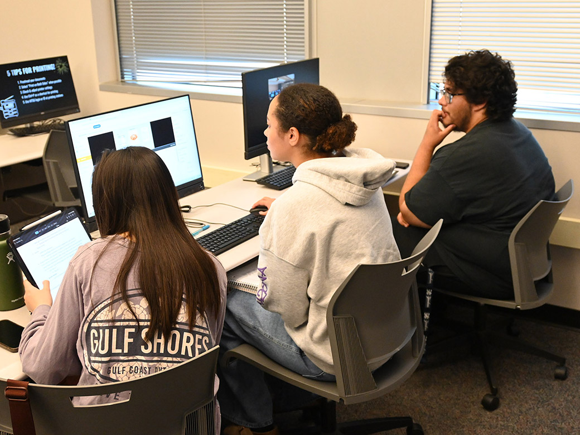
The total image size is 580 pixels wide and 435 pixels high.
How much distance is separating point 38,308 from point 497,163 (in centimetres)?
162

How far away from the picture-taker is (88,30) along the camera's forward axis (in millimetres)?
4135

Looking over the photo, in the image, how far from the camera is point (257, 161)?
365 centimetres

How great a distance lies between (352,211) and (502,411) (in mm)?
1244

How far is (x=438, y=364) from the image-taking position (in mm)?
2693

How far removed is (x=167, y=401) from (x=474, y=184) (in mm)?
1446

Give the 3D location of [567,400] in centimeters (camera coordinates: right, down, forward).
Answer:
(111, 73, 243)

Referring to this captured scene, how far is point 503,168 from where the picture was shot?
2242mm

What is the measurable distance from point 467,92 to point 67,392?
1.83 metres

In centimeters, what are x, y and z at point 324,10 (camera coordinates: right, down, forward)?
(18, -111, 326)

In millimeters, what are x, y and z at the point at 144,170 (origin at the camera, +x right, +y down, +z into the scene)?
(-340, -110, 1425)

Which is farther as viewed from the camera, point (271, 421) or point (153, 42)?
point (153, 42)

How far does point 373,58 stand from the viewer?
319 cm

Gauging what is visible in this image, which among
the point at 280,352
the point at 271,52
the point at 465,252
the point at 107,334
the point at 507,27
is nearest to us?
the point at 107,334

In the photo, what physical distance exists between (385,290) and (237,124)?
224 cm

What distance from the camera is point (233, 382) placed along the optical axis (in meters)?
1.92

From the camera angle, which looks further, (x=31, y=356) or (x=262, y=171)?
(x=262, y=171)

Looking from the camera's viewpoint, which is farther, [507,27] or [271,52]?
[271,52]

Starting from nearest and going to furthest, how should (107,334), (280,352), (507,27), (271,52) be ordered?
(107,334) < (280,352) < (507,27) < (271,52)

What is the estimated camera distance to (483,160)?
2.23 m

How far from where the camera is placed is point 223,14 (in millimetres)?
3724

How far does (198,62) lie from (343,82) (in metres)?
1.11

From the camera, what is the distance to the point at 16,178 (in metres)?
4.12
